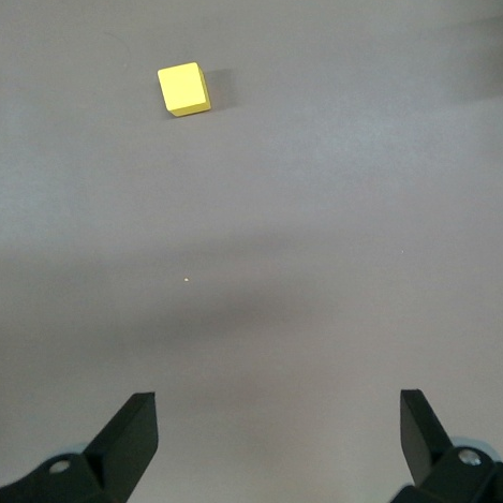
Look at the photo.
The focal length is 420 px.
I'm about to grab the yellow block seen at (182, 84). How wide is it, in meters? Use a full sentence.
To grasp the yellow block seen at (182, 84), the gripper must open about 0.053 m.
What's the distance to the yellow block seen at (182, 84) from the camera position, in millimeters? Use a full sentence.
Measured from the camera, the yellow block seen at (182, 84) is 502 mm away.
